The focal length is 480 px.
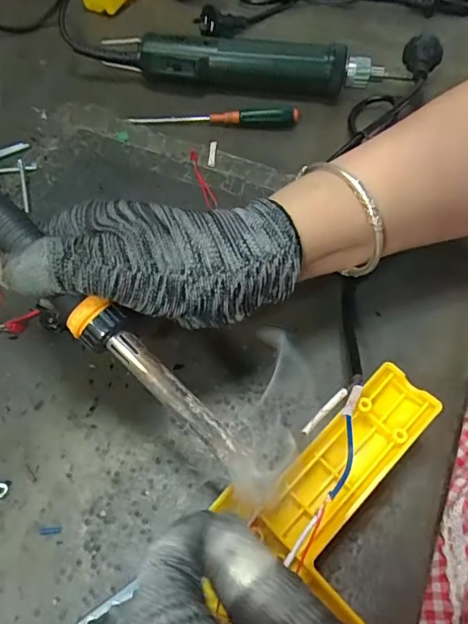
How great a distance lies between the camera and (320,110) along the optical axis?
435 mm

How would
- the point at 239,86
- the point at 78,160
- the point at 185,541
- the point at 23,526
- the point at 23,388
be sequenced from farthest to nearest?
the point at 239,86, the point at 78,160, the point at 23,388, the point at 23,526, the point at 185,541

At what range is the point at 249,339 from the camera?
0.306m

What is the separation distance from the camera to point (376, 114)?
0.438 m

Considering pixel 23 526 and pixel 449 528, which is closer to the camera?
pixel 23 526

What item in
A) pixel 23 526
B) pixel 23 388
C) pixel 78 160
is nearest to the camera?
pixel 23 526

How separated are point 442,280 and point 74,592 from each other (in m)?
0.284

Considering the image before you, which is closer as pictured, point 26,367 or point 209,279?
point 209,279

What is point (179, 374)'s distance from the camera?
29.5 centimetres

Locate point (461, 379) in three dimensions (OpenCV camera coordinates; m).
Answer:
(0.138, 0.040, 0.302)

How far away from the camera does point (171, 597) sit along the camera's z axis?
0.130 m

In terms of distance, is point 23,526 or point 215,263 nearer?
point 215,263

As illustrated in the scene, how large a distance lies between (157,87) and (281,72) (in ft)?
0.388

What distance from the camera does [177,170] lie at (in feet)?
1.270

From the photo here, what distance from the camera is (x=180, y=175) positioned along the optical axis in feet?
1.258

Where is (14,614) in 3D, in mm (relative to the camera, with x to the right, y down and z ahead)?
(-101, 139, 226)

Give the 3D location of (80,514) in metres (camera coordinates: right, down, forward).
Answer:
(-0.079, 0.103, 0.251)

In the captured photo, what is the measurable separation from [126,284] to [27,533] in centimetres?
14.1

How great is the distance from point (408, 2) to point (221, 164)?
0.332m

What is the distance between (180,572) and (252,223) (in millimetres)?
147

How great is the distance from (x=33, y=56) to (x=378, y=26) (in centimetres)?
36.8

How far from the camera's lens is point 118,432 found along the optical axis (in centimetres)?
27.4

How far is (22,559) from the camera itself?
239 millimetres
